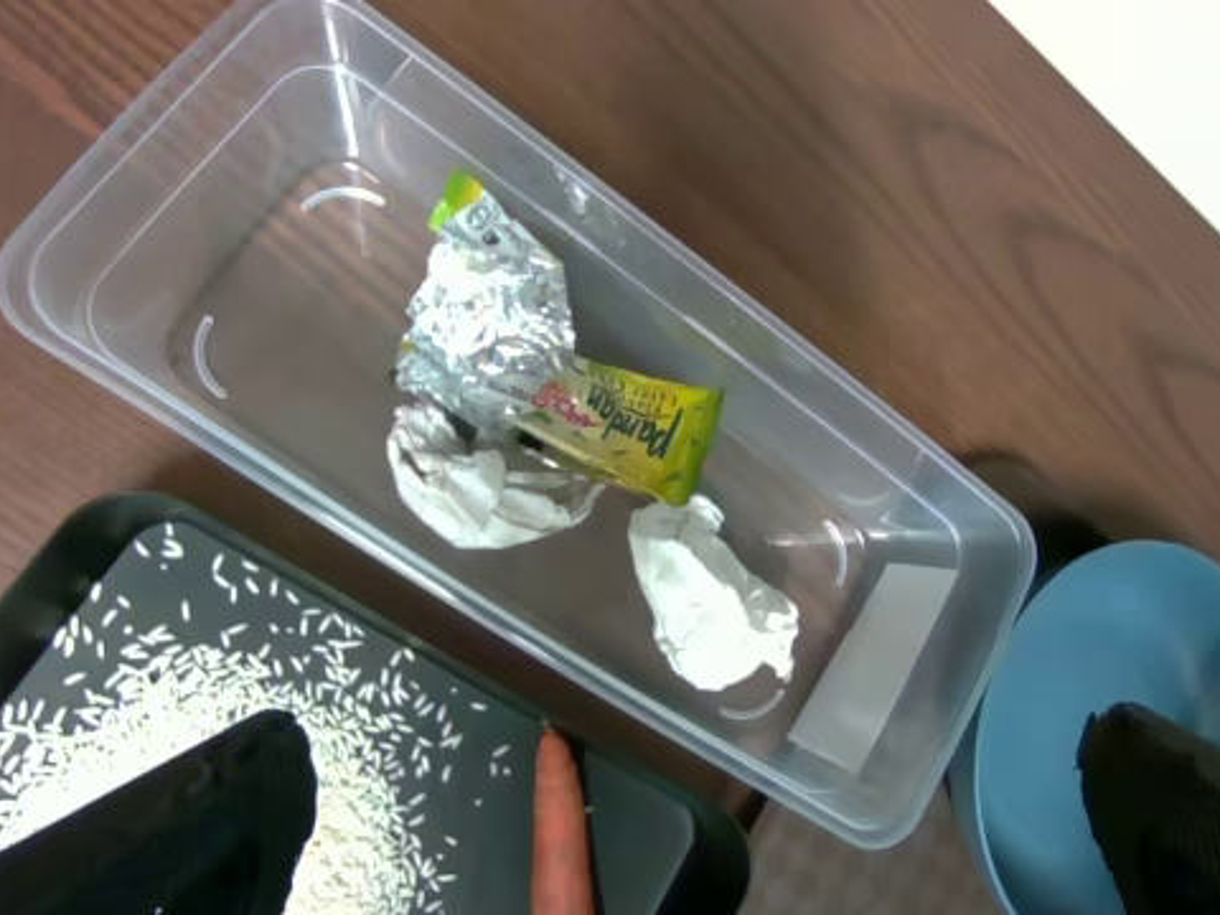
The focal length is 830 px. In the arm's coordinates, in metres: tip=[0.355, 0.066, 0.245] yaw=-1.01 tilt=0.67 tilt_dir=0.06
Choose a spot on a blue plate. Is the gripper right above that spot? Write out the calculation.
Blue plate: at (1139, 631)
Where the gripper would land: (467, 616)
Offset right in the picture ≈ 0.346 m
Offset up in the picture ≈ -0.013 m
Picture right, in the arm's axes = (cos(yaw), sin(yaw)) = (cos(-1.01), sin(-1.01)) = (0.532, -0.847)
Picture up, in the arm's axes = (-sin(yaw), cos(yaw)) = (0.847, 0.532)
Move = offset right · picture right + offset up · picture up = 0.346 · (0.532, -0.847) + (-0.013) · (0.847, 0.532) = (0.173, -0.300) m
Goal = tip + move = (0.355, 0.066) + (0.173, -0.300) = (0.528, -0.234) m
Length of the move = √(0.173² + (-0.300)²) = 0.346 m
Lined up (within 0.02 m)? 0.346 ≥ 0.02, so no
